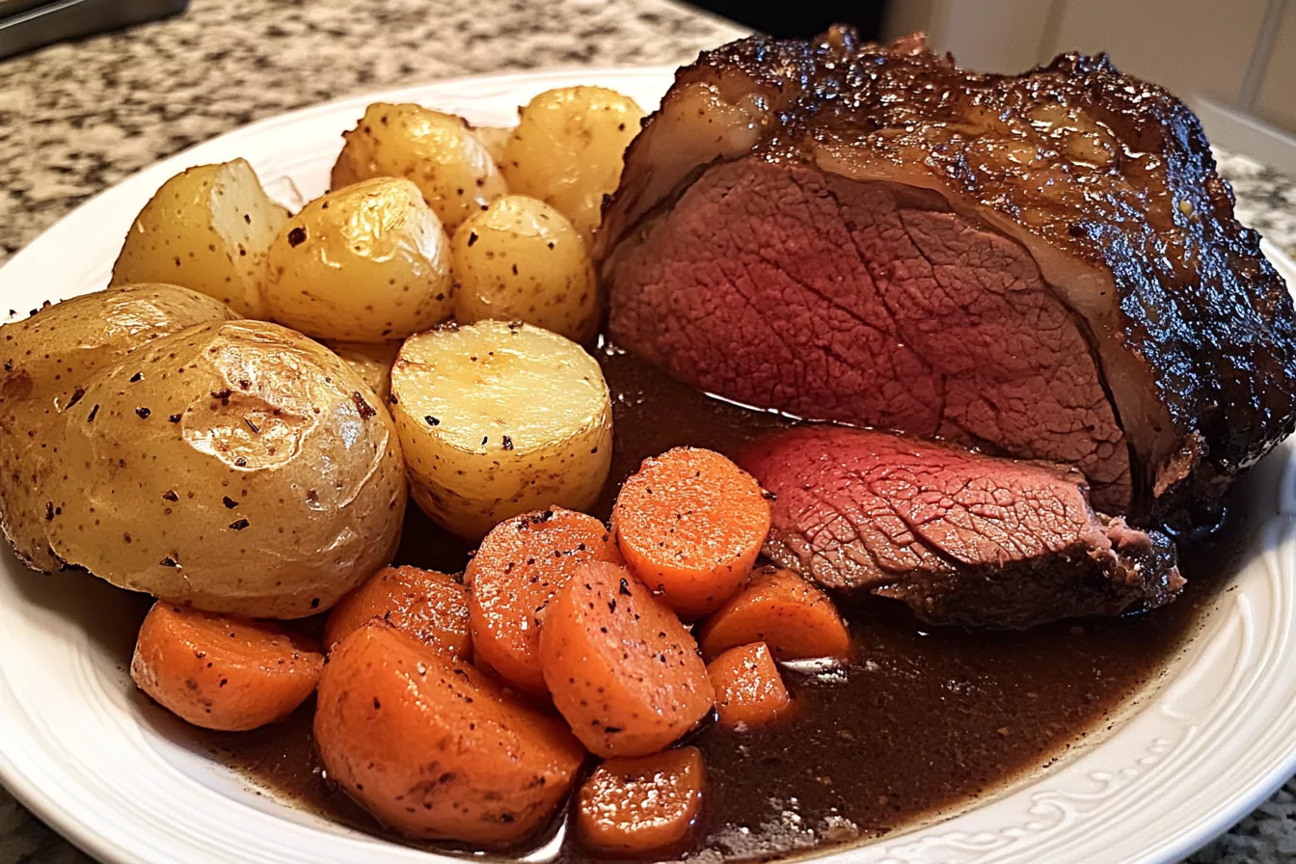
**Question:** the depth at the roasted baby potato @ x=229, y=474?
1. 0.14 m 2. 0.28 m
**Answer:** 2. 0.28 m

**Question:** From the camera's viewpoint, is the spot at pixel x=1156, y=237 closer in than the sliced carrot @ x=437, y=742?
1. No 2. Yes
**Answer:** 1. No

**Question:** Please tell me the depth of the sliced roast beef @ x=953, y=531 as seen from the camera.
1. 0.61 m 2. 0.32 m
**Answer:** 2. 0.32 m

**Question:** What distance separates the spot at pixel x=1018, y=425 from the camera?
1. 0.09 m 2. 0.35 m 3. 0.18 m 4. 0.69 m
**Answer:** 2. 0.35 m

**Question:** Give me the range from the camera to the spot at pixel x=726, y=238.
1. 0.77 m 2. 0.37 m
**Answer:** 2. 0.37 m

